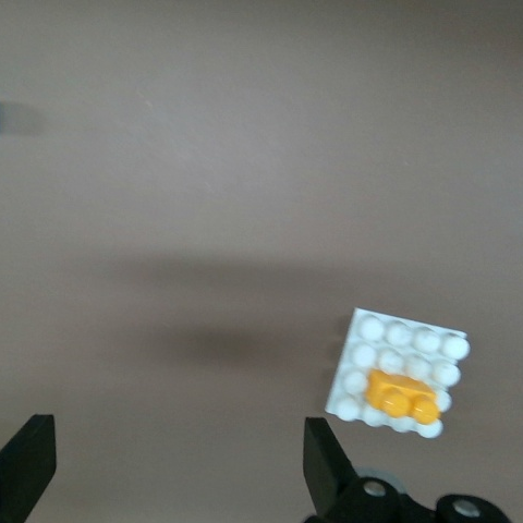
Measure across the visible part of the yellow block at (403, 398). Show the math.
Physical size: about 4.5 cm
Endpoints: (399, 417), (408, 377)
Apparent size = sqrt((408 - 399)^2 + (417 - 377)^2) = 41 px
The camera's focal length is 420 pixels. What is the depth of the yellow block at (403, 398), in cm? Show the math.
Distance from the camera = focal length * physical size / apparent size = 420 * 4.5 / 41 = 46.1 cm
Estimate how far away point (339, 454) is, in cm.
12.3
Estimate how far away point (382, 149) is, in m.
0.441
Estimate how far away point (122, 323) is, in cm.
46.9
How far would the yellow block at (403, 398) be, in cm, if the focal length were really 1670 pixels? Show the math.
Distance from the camera = focal length * physical size / apparent size = 1670 * 4.5 / 41 = 183.3 cm
